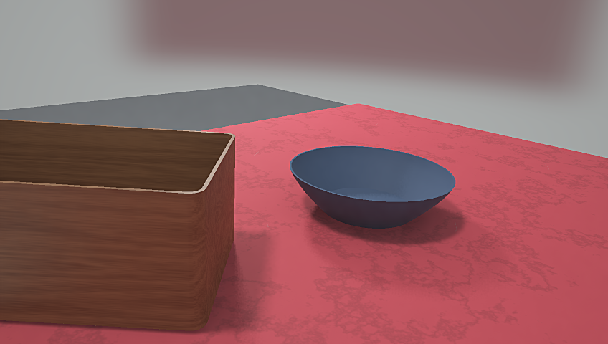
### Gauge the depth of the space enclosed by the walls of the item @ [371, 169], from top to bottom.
4 centimetres

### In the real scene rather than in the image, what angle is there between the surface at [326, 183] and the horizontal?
46 deg

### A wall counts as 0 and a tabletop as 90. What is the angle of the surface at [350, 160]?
38 deg

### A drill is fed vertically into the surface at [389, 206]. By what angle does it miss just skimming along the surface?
30 deg

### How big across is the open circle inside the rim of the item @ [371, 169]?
16 centimetres

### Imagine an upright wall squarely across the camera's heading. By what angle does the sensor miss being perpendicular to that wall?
70 deg

